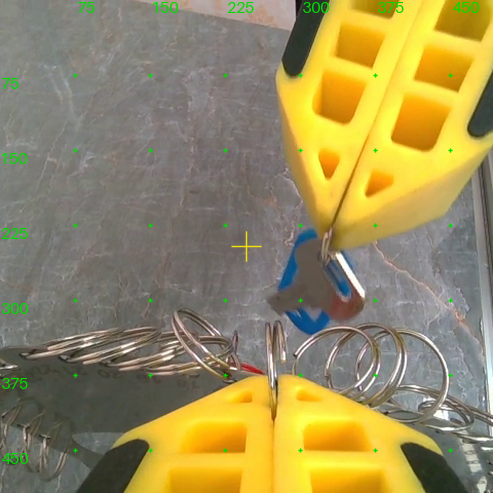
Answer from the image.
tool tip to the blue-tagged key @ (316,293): 1.2 inches.
